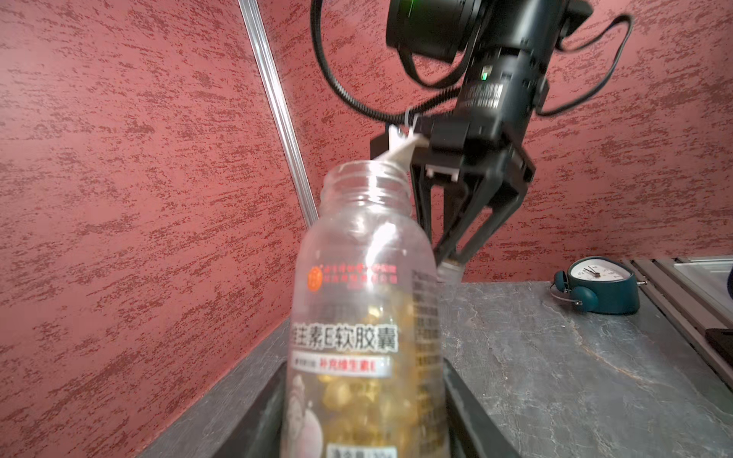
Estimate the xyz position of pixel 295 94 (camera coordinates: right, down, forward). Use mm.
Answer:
(-194, -353, 735)

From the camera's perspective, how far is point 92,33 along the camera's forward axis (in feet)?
1.357

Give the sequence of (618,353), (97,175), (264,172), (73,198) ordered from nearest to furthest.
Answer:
(618,353), (73,198), (97,175), (264,172)

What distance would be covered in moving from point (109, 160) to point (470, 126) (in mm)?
541

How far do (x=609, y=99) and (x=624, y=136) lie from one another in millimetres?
69

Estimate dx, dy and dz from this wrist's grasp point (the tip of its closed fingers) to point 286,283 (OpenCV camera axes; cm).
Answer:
(-21.3, 9.5, 62.1)

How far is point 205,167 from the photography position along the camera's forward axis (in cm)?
55.3

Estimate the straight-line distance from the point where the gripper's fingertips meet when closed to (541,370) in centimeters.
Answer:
37.1

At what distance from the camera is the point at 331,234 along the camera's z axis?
0.080 m

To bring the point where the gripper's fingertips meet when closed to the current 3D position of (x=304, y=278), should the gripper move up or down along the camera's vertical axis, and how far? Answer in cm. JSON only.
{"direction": "up", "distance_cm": 3.6}

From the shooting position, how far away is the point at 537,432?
281 mm

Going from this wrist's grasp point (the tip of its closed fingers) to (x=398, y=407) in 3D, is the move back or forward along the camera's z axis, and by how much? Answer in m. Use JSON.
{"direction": "back", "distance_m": 0.030}

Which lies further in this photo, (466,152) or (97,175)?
(97,175)

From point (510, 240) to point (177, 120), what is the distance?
2.466ft

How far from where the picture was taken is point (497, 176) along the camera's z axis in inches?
6.54

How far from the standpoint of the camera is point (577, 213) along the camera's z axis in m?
0.529

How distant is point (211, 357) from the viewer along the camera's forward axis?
0.523 m

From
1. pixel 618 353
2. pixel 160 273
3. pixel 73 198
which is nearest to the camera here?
pixel 618 353

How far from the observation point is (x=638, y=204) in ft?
1.591

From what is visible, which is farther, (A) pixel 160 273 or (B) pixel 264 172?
(B) pixel 264 172

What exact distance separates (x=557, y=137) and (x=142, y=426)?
885 mm

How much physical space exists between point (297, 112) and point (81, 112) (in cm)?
45.3

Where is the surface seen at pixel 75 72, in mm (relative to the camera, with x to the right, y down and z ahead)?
(-436, -220, 390)

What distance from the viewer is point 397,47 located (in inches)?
8.44

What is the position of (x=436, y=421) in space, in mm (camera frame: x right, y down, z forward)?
(20, 50, 70)

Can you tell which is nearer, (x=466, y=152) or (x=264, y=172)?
(x=466, y=152)

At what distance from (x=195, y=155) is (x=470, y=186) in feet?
1.856
